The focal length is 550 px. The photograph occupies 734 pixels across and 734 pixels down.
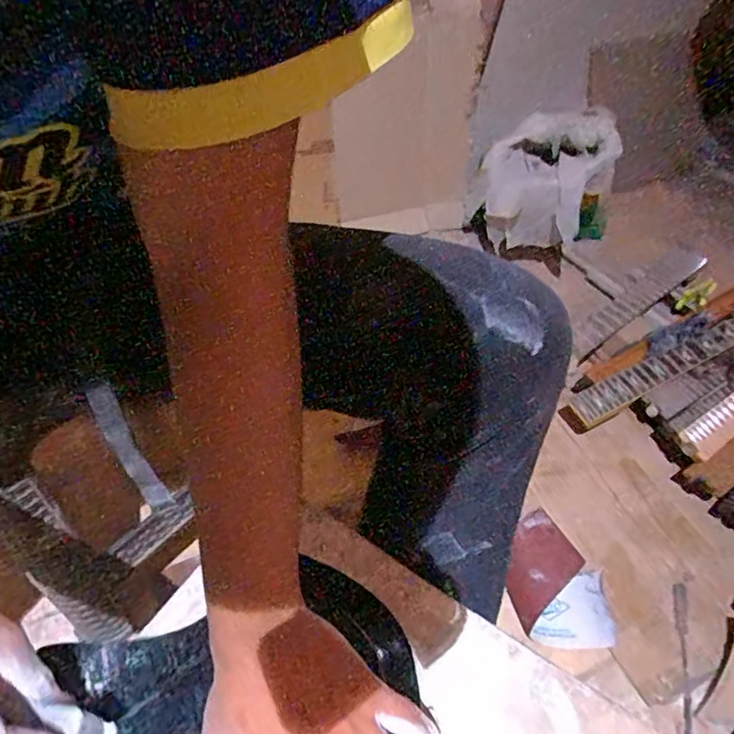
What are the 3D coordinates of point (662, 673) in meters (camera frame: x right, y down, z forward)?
(0.400, 0.415, 0.751)

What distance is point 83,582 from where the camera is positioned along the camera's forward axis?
0.714 m

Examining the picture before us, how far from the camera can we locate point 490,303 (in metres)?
0.356

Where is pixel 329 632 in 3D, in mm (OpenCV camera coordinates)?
(-24, 169, 352)

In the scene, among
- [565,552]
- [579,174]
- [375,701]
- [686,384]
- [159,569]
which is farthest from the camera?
[579,174]

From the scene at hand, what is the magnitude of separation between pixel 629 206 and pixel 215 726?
1.326 m

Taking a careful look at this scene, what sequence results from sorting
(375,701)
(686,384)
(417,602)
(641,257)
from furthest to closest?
(641,257) → (686,384) → (417,602) → (375,701)

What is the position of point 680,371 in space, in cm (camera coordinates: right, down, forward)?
(55.5, 0.7, 98.0)

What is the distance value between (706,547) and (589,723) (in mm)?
601

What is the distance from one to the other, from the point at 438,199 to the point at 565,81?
0.378 m

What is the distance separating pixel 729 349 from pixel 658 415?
0.200m

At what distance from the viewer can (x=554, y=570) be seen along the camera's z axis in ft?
2.530

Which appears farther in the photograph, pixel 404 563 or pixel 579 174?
pixel 579 174

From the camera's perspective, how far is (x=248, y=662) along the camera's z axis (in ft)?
1.039

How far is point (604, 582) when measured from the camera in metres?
0.829

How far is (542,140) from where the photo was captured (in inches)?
47.10

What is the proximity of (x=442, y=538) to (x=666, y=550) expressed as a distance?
0.599 meters

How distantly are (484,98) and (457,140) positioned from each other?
0.108 metres

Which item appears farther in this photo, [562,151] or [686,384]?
[562,151]

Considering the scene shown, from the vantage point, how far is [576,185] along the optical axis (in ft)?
3.748

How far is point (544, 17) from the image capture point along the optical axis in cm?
118.1

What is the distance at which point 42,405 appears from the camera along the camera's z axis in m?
0.432

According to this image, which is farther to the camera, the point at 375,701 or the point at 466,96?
the point at 466,96
